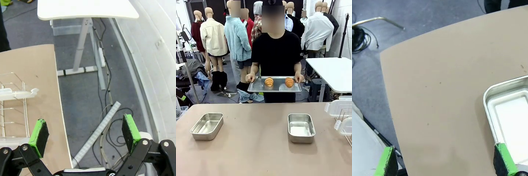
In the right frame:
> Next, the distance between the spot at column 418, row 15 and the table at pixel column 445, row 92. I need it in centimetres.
My estimate is 161.7 centimetres.
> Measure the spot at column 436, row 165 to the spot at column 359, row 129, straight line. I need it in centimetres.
They're about 123.1 centimetres apart.
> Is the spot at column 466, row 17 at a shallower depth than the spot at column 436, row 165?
No.
